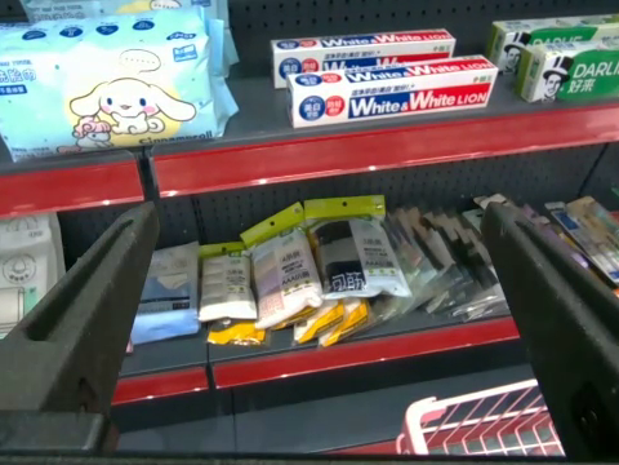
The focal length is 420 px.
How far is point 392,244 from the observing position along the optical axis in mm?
778

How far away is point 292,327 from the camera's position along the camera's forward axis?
2.357 ft

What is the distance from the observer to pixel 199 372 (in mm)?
674

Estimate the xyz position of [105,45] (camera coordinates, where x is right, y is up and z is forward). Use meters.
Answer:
(-0.168, 0.153, 0.340)

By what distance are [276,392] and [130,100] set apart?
77.1 centimetres

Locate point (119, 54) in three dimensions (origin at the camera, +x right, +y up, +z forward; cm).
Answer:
(-15.6, 14.5, 33.8)

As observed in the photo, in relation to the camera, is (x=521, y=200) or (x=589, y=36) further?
(x=521, y=200)

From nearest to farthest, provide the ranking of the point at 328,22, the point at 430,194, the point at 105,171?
the point at 105,171 → the point at 328,22 → the point at 430,194

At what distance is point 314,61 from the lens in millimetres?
472

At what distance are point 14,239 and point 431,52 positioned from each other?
27.21 inches

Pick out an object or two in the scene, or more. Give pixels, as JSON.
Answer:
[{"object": "cart", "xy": [480, 420]}]

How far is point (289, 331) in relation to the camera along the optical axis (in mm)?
713

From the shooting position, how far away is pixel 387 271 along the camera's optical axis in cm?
68.7

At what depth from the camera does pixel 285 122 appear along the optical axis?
1.395 feet

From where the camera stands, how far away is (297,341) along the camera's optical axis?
0.697 metres

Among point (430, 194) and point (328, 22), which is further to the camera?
point (430, 194)

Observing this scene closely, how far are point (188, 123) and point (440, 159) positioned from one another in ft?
0.820

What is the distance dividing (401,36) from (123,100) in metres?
0.313
